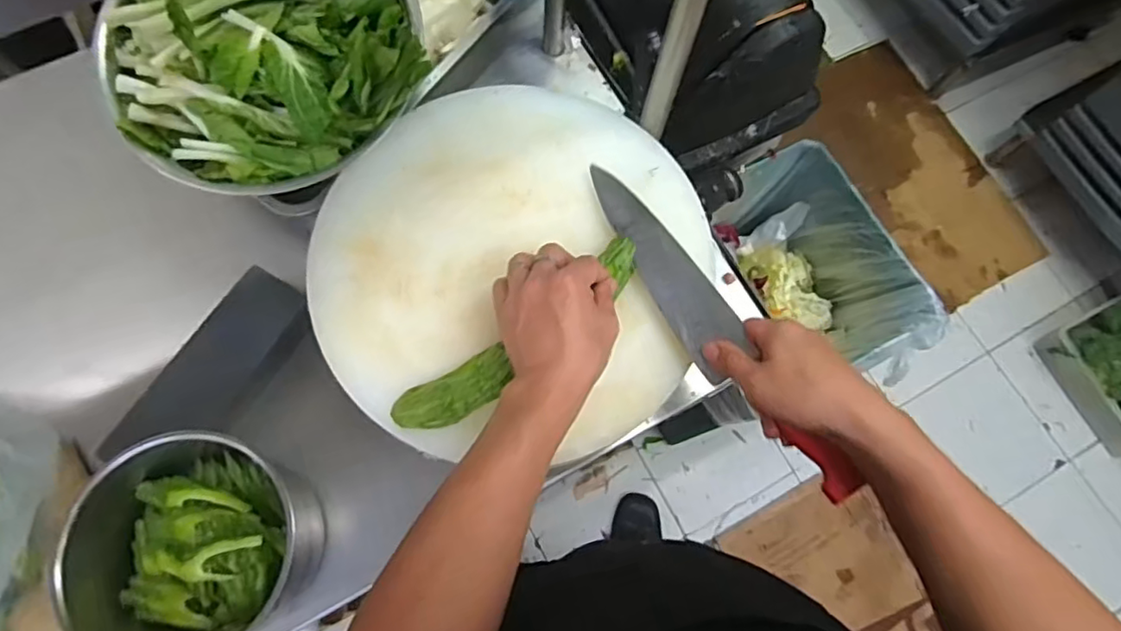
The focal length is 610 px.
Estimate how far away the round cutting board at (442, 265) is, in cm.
55.4
